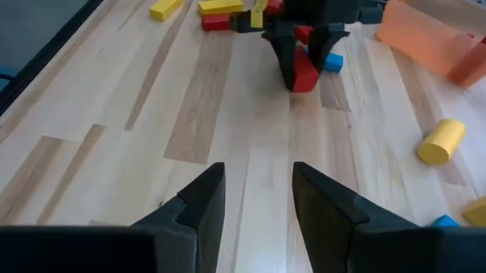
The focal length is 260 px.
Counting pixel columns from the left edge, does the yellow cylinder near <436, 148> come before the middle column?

no

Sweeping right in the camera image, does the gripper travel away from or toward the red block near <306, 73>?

toward

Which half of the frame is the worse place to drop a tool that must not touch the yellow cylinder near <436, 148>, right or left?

right

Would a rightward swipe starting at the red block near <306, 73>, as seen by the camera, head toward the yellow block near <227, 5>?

no

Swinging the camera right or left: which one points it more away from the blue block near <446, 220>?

left

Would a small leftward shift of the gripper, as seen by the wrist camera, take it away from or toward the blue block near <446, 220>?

away from

